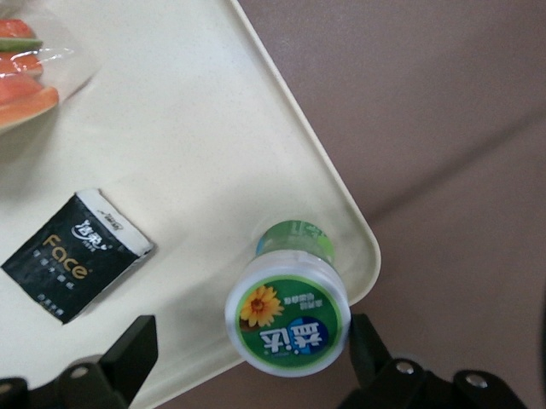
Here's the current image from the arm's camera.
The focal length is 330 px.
Guess how far the small cylindrical green gum bottle at x=287, y=317 is from the lens. Use centimeters. Roughly is fine. Spell it out. fourteen centimetres
Guess how far the surface at x=27, y=352 is from the lens. Use centimeters. Roughly is fine. Spell it out. twenty-four centimetres
Guess how far the surface at x=530, y=152 is from the lens. Use centimeters. Roughly is fine. Spell it out. twenty centimetres
Guess how far the surface at x=1, y=278 is from the lens. Use centimeters. Roughly is fine. Spell it out. twenty-three centimetres
